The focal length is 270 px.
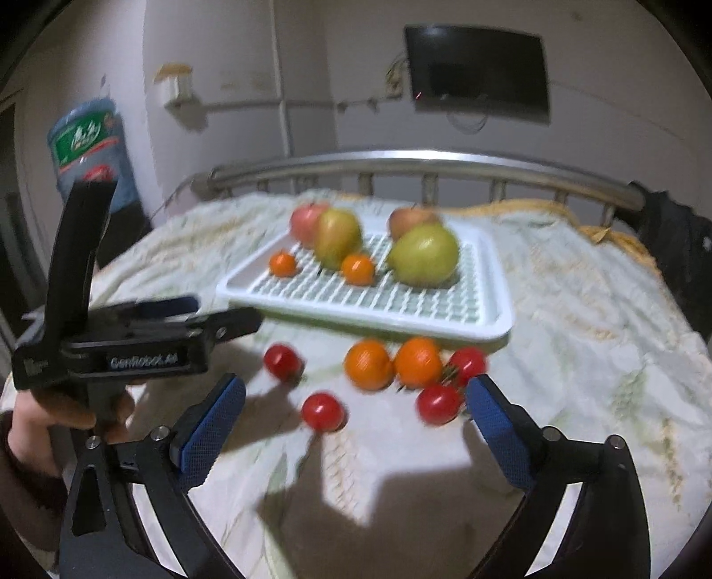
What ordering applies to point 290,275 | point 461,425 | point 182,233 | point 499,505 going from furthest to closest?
1. point 182,233
2. point 290,275
3. point 461,425
4. point 499,505

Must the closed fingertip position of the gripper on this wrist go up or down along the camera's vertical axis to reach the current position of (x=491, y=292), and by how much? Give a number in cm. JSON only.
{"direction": "up", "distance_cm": 4.1}

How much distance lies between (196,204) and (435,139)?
4.164 ft

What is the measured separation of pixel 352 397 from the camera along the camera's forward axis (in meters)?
0.201

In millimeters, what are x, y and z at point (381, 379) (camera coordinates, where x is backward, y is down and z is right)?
(-196, 60, 20)

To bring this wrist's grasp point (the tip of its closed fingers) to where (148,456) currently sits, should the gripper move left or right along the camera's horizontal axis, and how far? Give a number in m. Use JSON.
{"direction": "left", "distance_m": 0.061}

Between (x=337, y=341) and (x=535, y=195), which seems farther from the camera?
(x=535, y=195)

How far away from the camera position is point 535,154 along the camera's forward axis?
1.112 m

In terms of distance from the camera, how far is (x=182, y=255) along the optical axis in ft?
1.490

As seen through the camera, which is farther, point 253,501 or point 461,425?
point 461,425

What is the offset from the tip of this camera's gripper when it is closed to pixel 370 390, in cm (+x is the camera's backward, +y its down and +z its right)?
(-7.6, 3.6, 1.2)

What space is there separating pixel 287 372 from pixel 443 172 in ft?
1.539

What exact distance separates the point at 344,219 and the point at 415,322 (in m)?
0.168

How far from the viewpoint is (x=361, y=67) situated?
116.5cm

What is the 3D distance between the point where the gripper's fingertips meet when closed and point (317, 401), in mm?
64

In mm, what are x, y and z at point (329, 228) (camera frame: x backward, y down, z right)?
(-319, -82, -29)

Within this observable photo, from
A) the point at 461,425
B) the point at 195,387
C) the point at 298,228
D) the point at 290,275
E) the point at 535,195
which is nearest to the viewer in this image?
the point at 461,425

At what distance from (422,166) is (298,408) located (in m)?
0.485

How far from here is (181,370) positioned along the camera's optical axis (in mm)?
109

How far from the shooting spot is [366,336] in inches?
9.99

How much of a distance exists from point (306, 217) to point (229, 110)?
30.13 inches

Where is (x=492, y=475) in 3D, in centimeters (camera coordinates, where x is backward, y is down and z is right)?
(-13.2, 11.4, 9.0)

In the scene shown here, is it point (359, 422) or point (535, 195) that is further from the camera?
point (535, 195)

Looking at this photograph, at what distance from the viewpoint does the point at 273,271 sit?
1.089 ft

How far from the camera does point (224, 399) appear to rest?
9.1 cm

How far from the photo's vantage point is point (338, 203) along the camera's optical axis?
553mm

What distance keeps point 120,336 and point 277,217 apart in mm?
483
